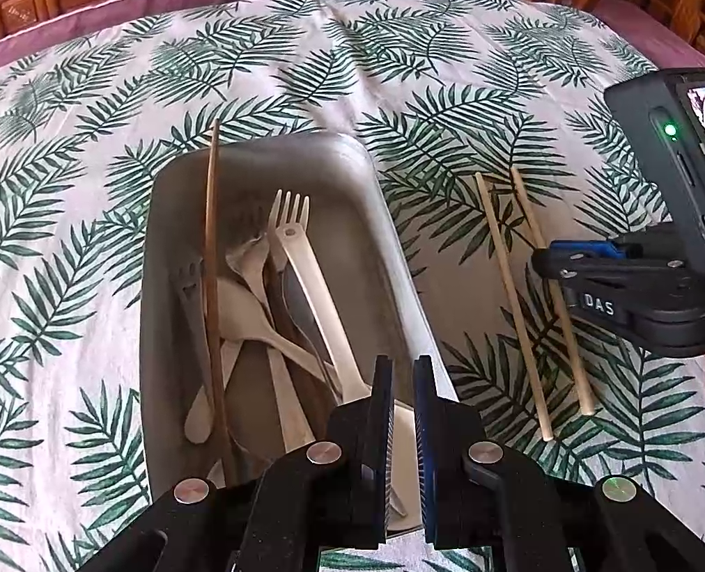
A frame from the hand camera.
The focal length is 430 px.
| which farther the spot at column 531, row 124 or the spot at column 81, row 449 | the spot at column 531, row 124 |
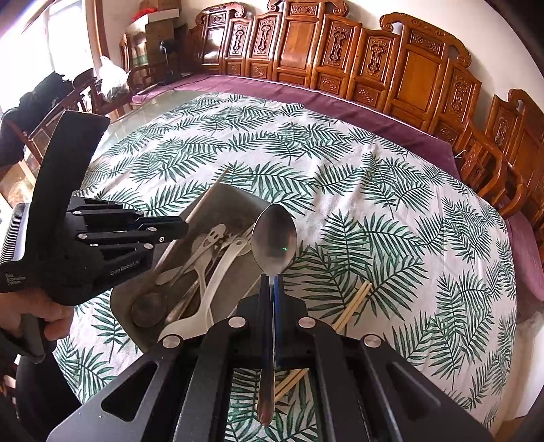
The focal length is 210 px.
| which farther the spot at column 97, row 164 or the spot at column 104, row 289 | the spot at column 97, row 164 |
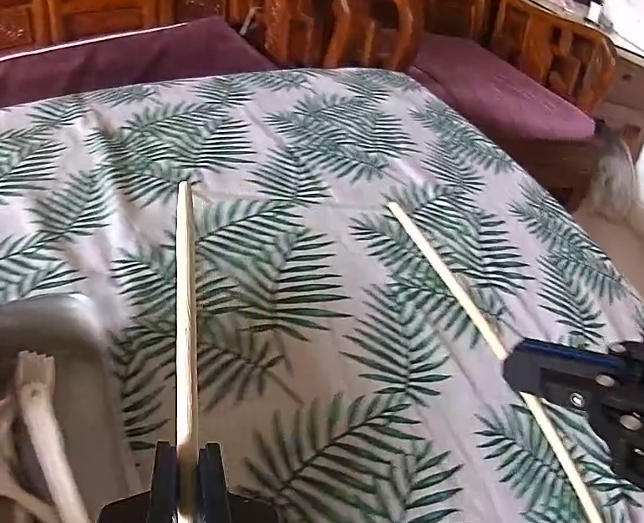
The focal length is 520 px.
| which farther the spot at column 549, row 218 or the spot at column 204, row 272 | the spot at column 549, row 218 |
